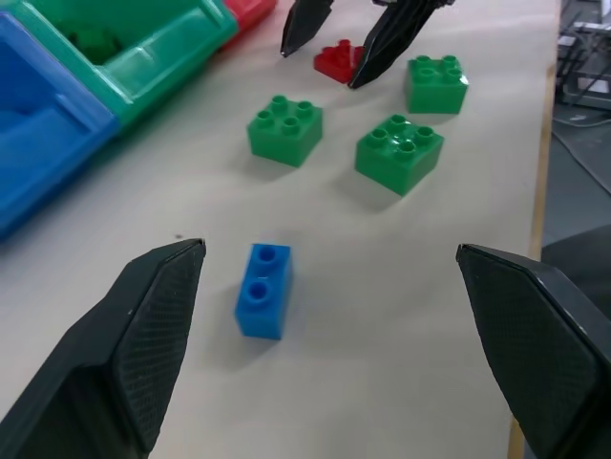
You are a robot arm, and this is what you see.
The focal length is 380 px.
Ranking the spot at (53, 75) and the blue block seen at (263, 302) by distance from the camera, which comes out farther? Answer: The spot at (53, 75) is farther.
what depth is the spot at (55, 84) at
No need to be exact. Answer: Maybe 18 centimetres.
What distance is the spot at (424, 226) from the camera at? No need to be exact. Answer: The spot at (424, 226) sits about 17 centimetres away.
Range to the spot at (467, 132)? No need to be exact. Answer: Roughly 21 centimetres from the viewpoint.
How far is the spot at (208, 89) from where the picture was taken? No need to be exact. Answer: 26 centimetres from the camera.
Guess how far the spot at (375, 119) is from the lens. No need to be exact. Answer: Its depth is about 23 centimetres.
